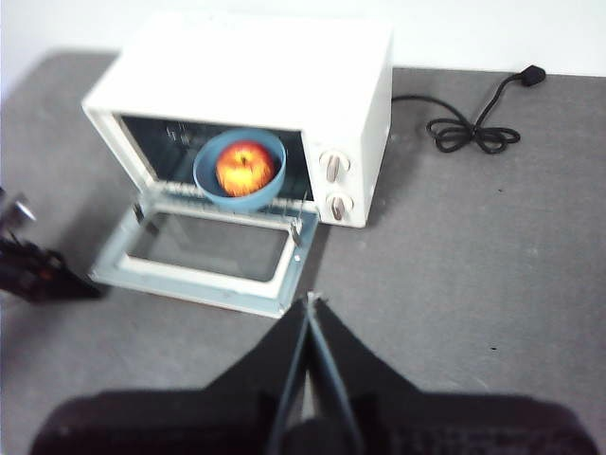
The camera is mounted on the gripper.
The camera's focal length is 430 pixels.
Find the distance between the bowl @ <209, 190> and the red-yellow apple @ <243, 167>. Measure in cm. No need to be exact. 5
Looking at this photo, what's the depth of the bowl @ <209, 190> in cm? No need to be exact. 54
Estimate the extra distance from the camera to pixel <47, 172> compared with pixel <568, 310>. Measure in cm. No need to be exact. 24
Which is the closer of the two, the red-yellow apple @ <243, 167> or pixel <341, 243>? red-yellow apple @ <243, 167>
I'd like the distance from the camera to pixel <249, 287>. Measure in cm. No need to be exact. 57
